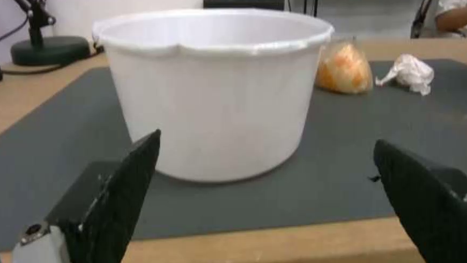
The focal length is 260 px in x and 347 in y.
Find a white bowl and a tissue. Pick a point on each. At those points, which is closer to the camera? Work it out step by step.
White bowl: at (218, 78), depth ≈ 18.9 cm
Tissue: at (411, 72), depth ≈ 42.2 cm
Depths: 18.9 < 42.2
Closer to the camera: white bowl
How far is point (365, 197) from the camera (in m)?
0.22
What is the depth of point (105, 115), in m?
0.35
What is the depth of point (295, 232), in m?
0.19
